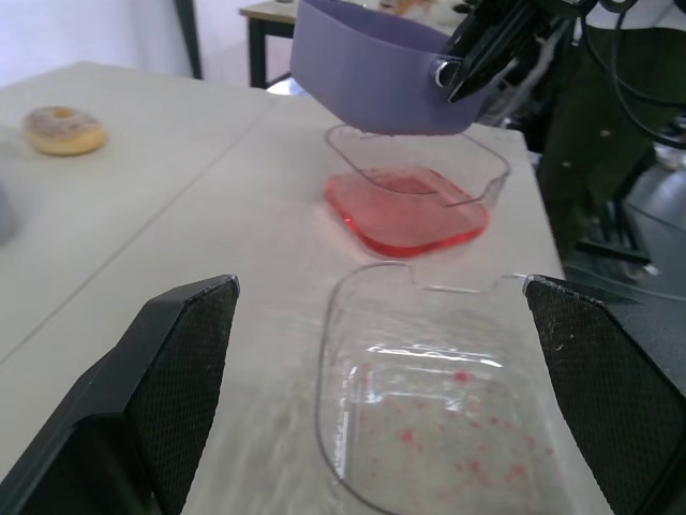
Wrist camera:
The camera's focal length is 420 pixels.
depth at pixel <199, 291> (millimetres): 81
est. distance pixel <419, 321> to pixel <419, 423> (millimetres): 85
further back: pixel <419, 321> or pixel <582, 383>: pixel <419, 321>
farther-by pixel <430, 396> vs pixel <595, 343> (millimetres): 201
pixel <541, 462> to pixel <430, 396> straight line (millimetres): 74
